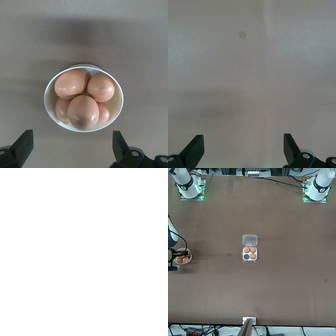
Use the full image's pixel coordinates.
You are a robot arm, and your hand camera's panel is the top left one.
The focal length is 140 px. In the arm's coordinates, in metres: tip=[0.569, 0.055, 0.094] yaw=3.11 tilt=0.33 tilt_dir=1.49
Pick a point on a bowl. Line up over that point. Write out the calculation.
Bowl: at (48, 105)
Spot straight below the gripper: (75, 123)
Gap right in the picture ≈ -0.044 m
Gap up in the picture ≈ 0.004 m
Picture right, in the arm's axes = (cos(yaw), sin(yaw)) = (cos(3.11), sin(3.11)) = (-1.000, 0.032)
Picture up, in the arm's axes = (-sin(yaw), cos(yaw)) = (-0.032, -1.000)
Move = gap right × picture right + gap up × picture up = -0.044 × (-1.000, 0.032) + 0.004 × (-0.032, -1.000) = (0.044, -0.005) m
Goal = tip + move = (0.569, 0.055) + (0.044, -0.005) = (0.613, 0.050) m
Length of the move = √(0.044² + (-0.005)²) = 0.044 m
Already lined up (within 0.02 m)? 0.044 ≥ 0.02, so no
